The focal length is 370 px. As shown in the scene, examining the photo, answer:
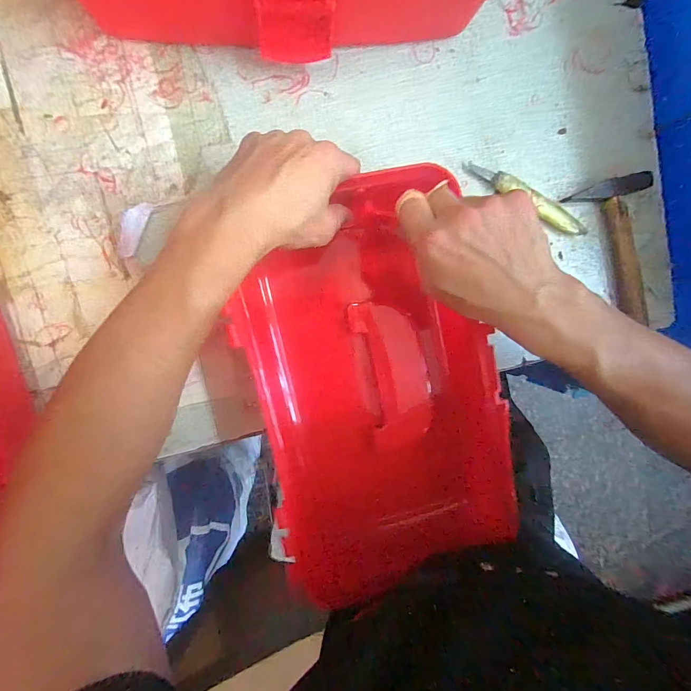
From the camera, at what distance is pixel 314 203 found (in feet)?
0.840

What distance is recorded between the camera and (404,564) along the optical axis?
0.355 m

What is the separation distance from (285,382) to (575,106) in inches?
16.04

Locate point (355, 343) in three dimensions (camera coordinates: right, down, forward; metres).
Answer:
(0.011, -0.002, 0.382)

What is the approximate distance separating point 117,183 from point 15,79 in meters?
0.112

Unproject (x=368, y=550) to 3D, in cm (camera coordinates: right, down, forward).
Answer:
(2.3, 19.8, 35.5)

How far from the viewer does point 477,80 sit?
1.201ft

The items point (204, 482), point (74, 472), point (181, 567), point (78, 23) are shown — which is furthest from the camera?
point (204, 482)

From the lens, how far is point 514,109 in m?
0.373

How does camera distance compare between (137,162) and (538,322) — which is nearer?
(538,322)

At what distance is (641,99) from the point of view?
0.389 metres

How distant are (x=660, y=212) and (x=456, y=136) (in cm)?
24.2

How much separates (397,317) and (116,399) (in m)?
0.256

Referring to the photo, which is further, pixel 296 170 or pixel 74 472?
pixel 296 170

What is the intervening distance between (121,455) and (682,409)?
0.366 m

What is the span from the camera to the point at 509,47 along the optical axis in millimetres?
367

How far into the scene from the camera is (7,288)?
0.329m

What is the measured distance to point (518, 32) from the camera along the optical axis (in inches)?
14.41

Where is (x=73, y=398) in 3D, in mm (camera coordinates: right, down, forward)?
(-154, 30, 208)

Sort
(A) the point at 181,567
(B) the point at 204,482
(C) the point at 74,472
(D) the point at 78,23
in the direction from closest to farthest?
1. (C) the point at 74,472
2. (D) the point at 78,23
3. (A) the point at 181,567
4. (B) the point at 204,482

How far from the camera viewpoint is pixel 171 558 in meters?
0.449

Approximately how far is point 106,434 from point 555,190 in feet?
1.491

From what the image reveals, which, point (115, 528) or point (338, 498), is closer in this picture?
point (115, 528)
